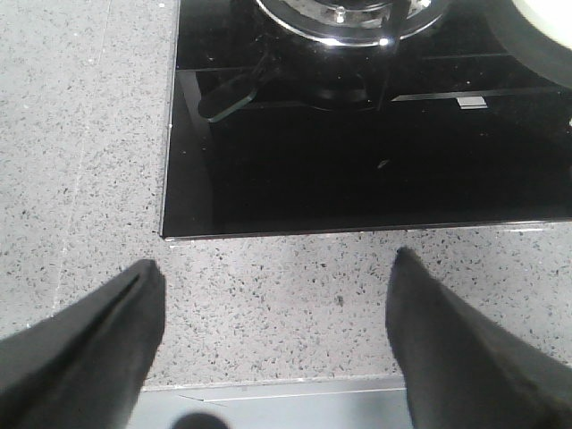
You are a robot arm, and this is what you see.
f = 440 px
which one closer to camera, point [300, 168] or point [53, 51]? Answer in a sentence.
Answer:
The closer one is point [300, 168].
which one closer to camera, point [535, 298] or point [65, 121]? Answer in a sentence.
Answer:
The closer one is point [535, 298].
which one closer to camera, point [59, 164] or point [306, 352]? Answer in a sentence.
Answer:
The closer one is point [306, 352].
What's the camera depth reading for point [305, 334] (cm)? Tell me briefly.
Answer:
Roughly 25.2 centimetres.
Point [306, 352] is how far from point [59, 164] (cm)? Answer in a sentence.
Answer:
They're about 21.0 centimetres apart.
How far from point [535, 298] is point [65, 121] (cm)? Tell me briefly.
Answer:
33.5 centimetres
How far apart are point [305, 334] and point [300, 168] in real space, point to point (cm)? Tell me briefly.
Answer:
10.8 centimetres
